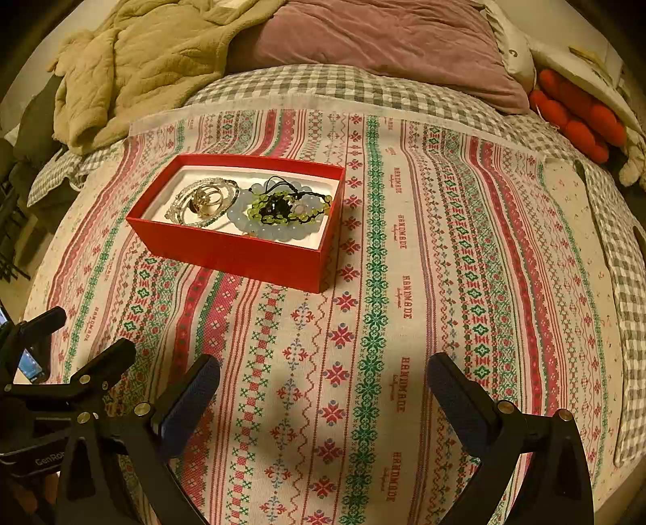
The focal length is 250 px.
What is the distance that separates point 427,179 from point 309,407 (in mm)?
266

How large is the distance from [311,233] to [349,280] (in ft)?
0.174

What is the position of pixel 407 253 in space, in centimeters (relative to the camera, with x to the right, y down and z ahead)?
(7.7, -2.8, 21.9)

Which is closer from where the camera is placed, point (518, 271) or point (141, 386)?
point (141, 386)

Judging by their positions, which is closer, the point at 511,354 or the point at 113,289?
the point at 511,354

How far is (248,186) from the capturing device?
203mm

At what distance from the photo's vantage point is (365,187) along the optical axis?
0.256 metres

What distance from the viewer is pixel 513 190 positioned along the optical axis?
262 mm

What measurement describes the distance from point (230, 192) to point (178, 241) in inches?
2.53

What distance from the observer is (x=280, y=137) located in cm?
31.7

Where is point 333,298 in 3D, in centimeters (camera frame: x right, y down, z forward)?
(0.8, 1.1, 19.7)

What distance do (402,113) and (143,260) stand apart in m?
0.399

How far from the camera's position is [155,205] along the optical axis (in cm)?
19.3

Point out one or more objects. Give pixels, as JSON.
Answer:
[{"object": "tangled rings", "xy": [208, 198]}]

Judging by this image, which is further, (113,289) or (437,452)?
(113,289)

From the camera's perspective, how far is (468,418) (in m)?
0.066

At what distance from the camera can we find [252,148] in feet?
0.997

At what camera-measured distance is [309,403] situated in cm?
16.1
